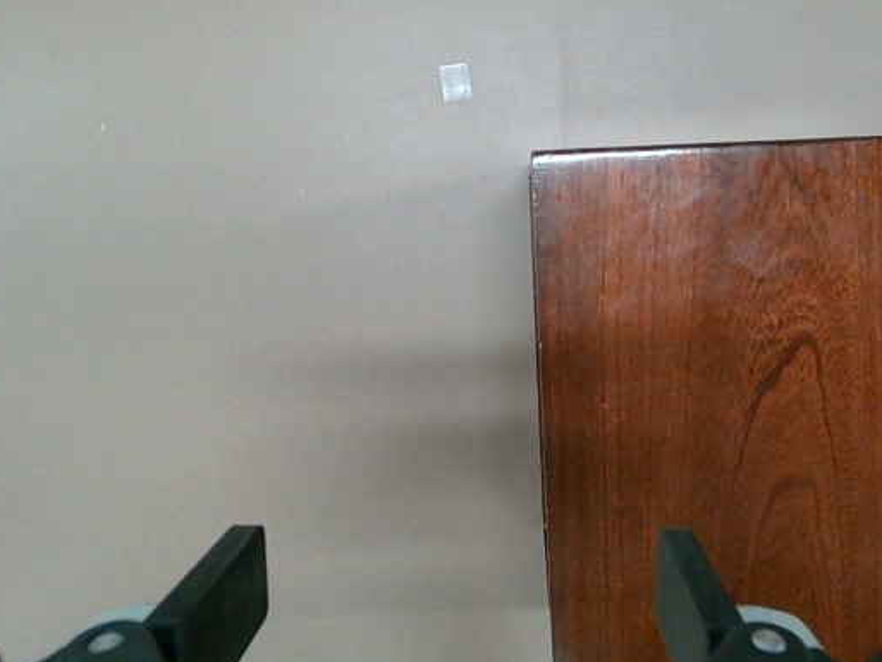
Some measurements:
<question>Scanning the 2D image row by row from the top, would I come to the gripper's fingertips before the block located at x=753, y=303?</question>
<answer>No.</answer>
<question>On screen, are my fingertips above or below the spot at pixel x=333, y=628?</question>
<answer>Above.</answer>
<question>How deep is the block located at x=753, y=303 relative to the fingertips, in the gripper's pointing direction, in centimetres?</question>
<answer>23.0 centimetres.</answer>
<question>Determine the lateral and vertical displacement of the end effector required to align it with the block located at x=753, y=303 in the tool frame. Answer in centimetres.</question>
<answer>Right: 15.5 centimetres, up: 3.6 centimetres.</answer>
